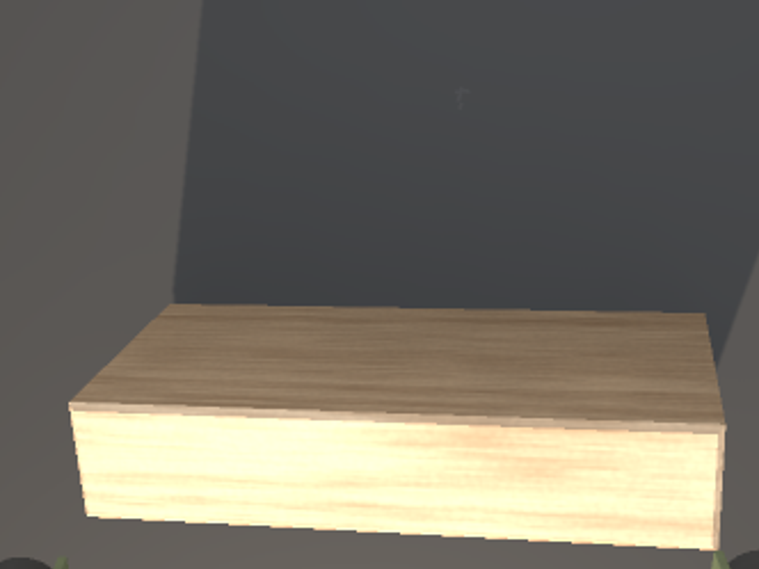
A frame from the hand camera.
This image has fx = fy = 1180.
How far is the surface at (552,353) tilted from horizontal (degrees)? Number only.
90
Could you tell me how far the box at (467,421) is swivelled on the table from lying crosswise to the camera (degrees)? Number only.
3
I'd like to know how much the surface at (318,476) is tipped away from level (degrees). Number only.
0
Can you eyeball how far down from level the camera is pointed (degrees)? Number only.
68
